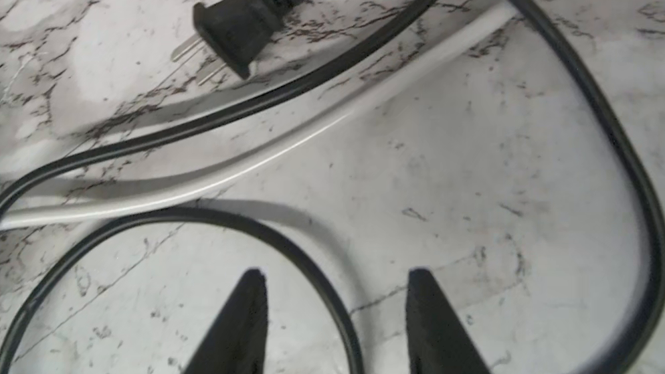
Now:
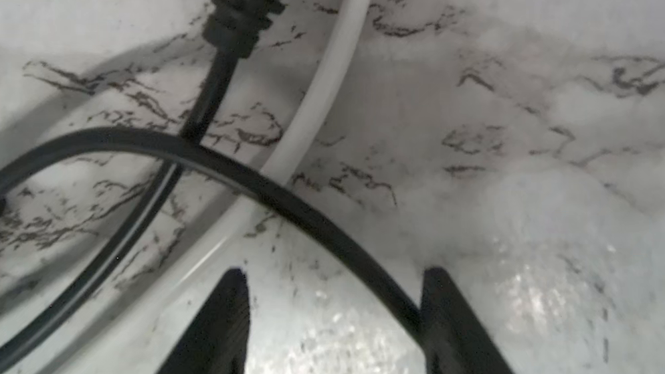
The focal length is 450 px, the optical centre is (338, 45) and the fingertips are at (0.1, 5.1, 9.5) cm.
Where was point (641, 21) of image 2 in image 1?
out of view
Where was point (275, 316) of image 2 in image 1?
[484, 118]
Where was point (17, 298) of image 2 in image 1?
[283, 75]
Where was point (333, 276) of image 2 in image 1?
[535, 96]
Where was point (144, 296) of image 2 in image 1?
[381, 84]
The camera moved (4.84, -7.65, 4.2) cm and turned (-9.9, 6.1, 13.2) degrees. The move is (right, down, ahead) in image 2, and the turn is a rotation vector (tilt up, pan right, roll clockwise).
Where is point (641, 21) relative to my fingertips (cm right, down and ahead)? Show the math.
Same point in image 1: out of view, so can't triangulate
Depth: about 9.8 cm
Right of the camera = (x - centre x) * depth / focal length = (641 - 338) * 9.8 / 450 = 6.6 cm
Down from the camera = (y - centre y) * depth / focal length = (21 - 45) * 9.8 / 450 = -0.5 cm
Offset = (right, down, depth) - fingertips = (6.6, -0.5, 9.8) - (0.1, 5.1, 9.5) = (6.5, -5.6, 0.3) cm
Between the fingers? no
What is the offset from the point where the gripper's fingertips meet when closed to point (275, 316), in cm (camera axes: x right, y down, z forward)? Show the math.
Same point in image 1: (484, 118)
Lens distortion: small
With the camera's turn undone = (484, 118) rotated by (9.9, -6.1, -13.2) degrees = (436, 11)
Shift in y = 11 - 316 = -305 px
Pixels from centre = 11 - 45 = -34 px
Depth = (focal length * move down - pixels from centre * move ahead) / shift = (450 * (-7.65) - (-34) * 4.2) / (-305) = (-3442.5 - (-142.8)) / (-305) = -3299.7 / (-305) = 10.8 cm
Right of the camera: about -1.5 cm
Down from the camera: about 6.1 cm
Offset = (right, down, depth) - fingertips = (-1.5, 6.1, 10.8) - (0.1, 5.1, 9.5) = (-1.6, 1.0, 1.3) cm
Between the fingers? maybe
